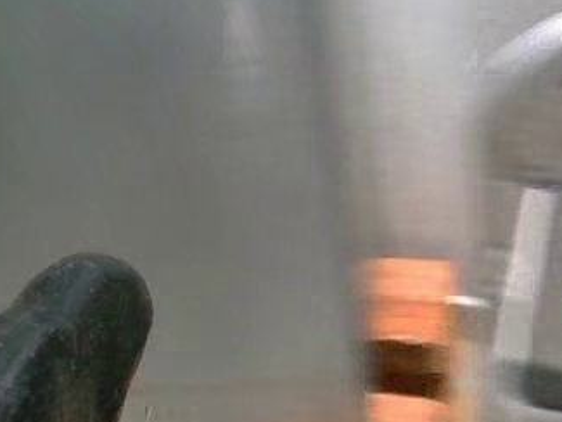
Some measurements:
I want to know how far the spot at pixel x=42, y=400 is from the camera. 0.068 meters
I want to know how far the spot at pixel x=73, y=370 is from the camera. 0.075 meters
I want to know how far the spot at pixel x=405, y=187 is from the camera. 1.008 meters
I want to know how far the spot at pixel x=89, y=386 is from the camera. 0.079 meters
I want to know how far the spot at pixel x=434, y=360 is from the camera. 0.761 meters
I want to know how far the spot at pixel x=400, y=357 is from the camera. 0.778 meters
